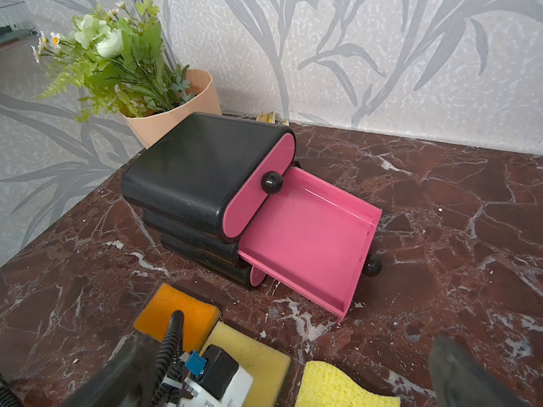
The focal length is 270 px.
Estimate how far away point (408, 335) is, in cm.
35.7
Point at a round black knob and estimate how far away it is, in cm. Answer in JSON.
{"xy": [272, 178], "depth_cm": 36.2}
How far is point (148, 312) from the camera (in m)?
0.423
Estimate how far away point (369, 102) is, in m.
0.659
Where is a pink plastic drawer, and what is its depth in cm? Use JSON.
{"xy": [308, 236], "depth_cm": 42.0}
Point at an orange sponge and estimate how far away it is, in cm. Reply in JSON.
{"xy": [170, 299], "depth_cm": 43.0}
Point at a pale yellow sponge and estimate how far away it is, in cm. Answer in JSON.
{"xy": [335, 406], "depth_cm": 30.3}
